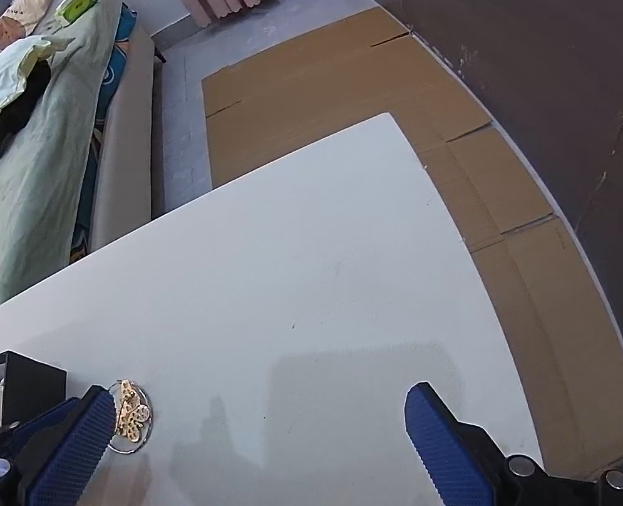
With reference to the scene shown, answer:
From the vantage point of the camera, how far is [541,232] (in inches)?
25.32

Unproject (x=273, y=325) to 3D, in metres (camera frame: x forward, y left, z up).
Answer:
(0.223, 0.022, -0.042)

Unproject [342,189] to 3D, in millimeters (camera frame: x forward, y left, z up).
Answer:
(250, -21, 42)

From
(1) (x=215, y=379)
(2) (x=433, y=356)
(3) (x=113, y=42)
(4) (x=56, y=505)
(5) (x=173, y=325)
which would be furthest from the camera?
(3) (x=113, y=42)

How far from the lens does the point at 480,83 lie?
776mm

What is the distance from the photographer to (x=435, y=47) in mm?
924

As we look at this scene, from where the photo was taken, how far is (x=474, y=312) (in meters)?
0.186

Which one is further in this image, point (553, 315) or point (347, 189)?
point (553, 315)

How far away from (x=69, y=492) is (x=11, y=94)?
2.728 ft

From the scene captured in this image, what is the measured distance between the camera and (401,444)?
0.553 feet

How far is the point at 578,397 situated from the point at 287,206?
0.585 m

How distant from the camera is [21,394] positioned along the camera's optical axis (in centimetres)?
20.4

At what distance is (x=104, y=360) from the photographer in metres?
0.250

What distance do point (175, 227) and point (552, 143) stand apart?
66.1 centimetres

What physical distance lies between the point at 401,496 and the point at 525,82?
708mm

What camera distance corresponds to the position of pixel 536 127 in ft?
2.051

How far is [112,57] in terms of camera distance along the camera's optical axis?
0.904 m

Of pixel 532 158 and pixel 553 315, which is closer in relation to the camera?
pixel 553 315

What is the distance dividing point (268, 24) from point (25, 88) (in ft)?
3.267

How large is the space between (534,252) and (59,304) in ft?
2.397

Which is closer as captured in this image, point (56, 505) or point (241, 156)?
point (56, 505)

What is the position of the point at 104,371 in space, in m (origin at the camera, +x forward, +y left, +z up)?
(0.245, 0.152, -0.087)

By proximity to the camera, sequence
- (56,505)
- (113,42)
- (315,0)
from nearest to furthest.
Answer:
1. (56,505)
2. (113,42)
3. (315,0)
